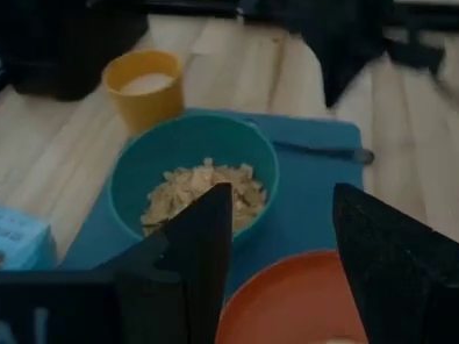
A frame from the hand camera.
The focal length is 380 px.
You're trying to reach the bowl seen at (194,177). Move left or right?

left

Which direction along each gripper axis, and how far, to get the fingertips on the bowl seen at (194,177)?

2.8 inches left; 4.3 inches down; 9.5 inches forward

